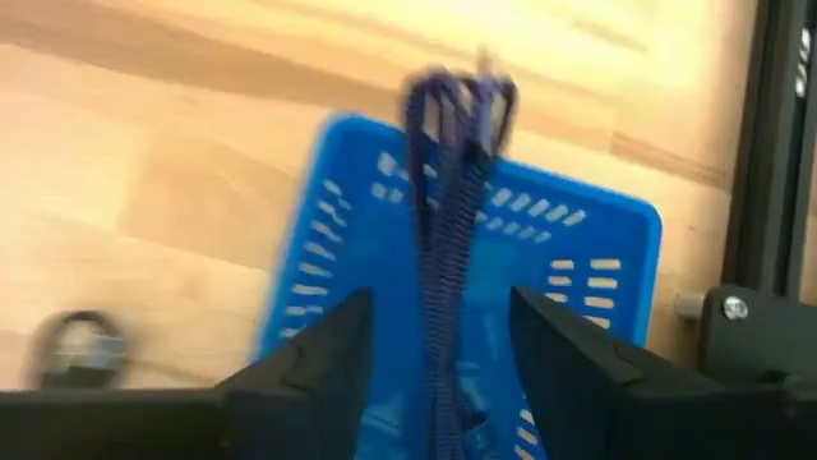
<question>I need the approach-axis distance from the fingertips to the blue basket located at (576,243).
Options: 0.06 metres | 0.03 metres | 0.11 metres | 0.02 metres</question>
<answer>0.06 metres</answer>
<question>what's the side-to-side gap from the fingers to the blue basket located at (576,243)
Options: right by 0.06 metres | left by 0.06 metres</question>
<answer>right by 0.06 metres</answer>
